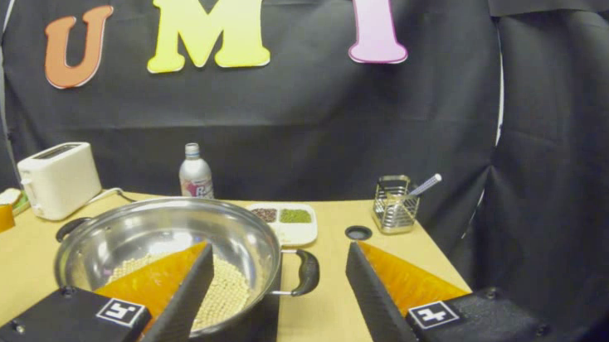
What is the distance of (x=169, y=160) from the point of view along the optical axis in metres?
0.724

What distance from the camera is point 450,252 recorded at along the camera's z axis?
86.9cm

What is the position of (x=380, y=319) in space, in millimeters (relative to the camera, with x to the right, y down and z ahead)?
(31, 67, 87)

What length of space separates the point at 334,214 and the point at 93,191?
2.143 feet

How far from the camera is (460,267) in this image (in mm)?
824

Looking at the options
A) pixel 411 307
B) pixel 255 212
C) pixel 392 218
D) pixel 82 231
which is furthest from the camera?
pixel 255 212

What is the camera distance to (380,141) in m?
0.720

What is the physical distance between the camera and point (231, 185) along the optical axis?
2.499ft

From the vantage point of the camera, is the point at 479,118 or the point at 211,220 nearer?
the point at 211,220

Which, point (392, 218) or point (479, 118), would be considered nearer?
point (392, 218)

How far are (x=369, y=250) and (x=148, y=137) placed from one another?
0.761 meters

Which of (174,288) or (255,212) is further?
(255,212)

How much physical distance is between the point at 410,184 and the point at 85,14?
1.112 metres

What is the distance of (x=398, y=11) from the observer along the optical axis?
1.893ft

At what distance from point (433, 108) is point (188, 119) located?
2.287 feet

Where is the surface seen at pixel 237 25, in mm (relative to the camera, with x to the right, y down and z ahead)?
(-175, -447, 607)

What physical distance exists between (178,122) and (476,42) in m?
0.937

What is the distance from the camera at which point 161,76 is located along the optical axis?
636 millimetres

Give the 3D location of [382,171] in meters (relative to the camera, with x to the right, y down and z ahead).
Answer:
(0.228, 0.003, 0.752)

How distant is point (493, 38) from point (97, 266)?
1.118 metres

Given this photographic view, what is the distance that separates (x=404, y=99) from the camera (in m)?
0.674

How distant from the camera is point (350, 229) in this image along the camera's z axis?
527 millimetres

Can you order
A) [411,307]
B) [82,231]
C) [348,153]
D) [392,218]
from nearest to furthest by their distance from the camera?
[411,307]
[82,231]
[392,218]
[348,153]
